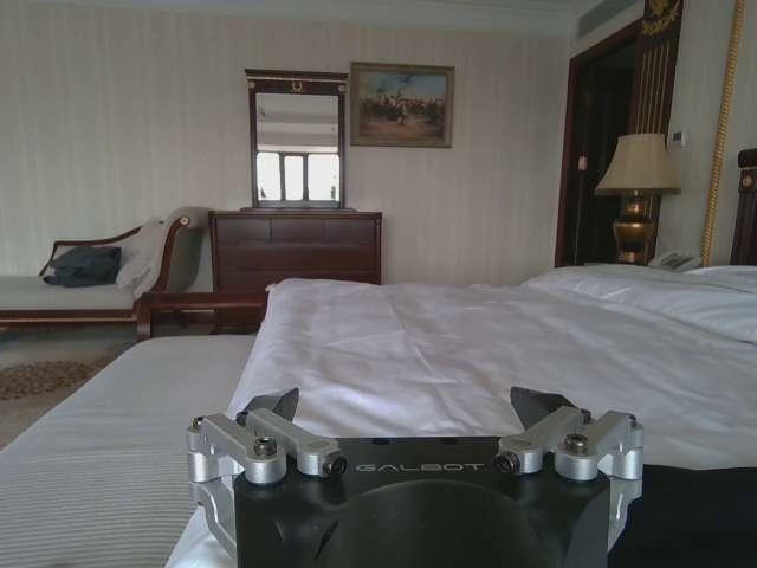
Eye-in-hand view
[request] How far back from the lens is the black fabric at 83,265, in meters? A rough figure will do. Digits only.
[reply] 2.91
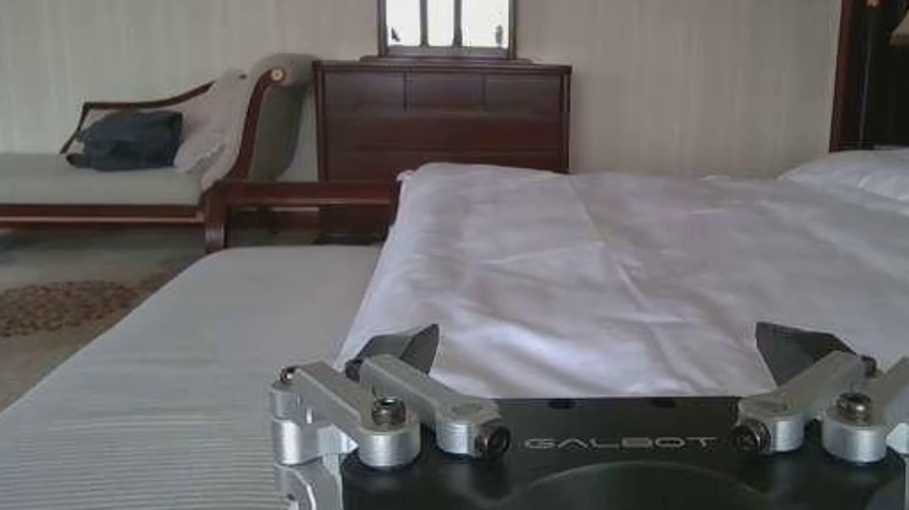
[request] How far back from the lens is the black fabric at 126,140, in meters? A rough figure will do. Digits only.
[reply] 2.93
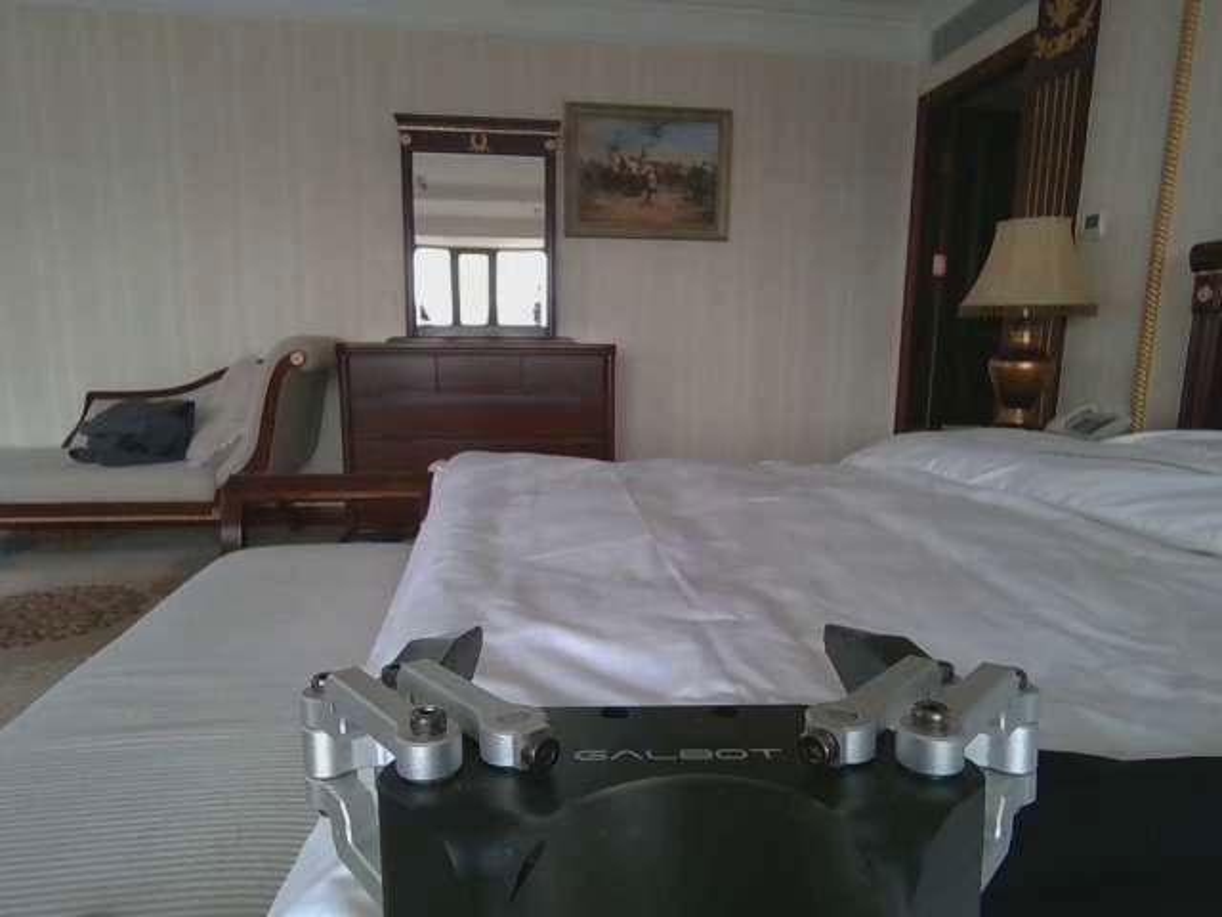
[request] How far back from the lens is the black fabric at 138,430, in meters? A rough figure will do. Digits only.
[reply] 2.92
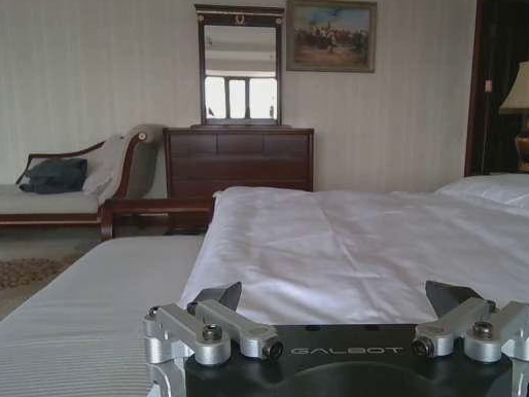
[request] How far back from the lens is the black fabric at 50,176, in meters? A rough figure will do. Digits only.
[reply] 2.91
